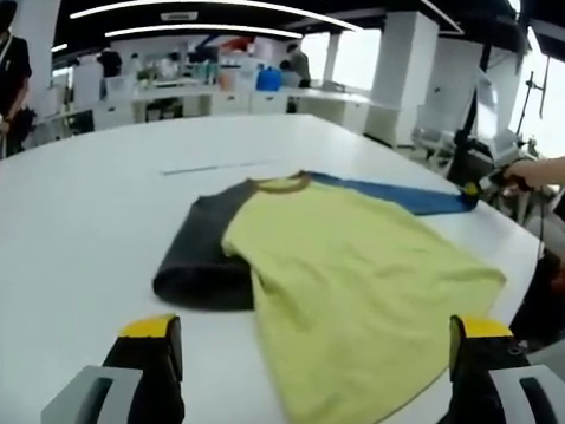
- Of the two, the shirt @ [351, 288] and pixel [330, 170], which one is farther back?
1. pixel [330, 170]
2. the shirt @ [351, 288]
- 1.
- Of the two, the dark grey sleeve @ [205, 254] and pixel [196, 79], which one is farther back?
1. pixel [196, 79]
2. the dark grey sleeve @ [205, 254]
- 1.
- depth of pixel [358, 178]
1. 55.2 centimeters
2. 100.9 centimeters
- 1.
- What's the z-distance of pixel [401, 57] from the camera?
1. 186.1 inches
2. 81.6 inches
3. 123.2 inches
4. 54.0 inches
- 3.
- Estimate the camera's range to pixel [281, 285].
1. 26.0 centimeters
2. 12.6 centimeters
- 1.
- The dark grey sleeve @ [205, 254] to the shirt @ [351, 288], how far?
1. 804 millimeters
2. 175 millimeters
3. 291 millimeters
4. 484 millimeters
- 2.
